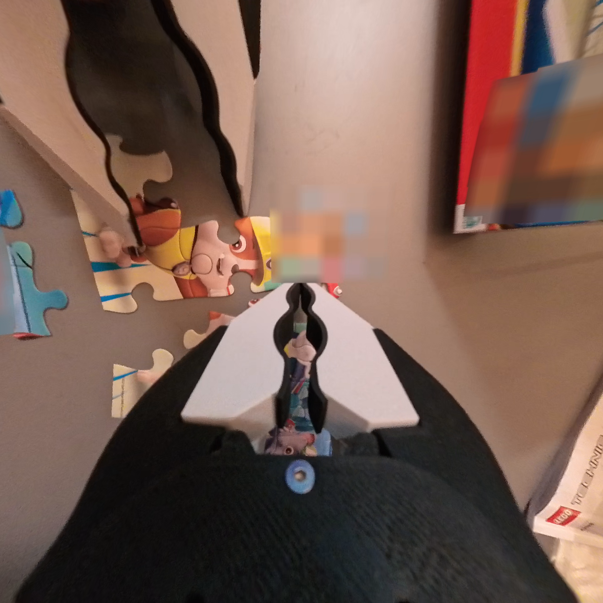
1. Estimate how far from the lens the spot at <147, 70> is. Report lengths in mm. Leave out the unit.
141
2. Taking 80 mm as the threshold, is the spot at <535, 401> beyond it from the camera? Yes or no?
Yes.
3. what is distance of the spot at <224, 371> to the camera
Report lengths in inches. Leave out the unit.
3.0
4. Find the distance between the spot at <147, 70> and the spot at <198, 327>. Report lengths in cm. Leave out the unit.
15.0
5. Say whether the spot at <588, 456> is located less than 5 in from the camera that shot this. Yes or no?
No.
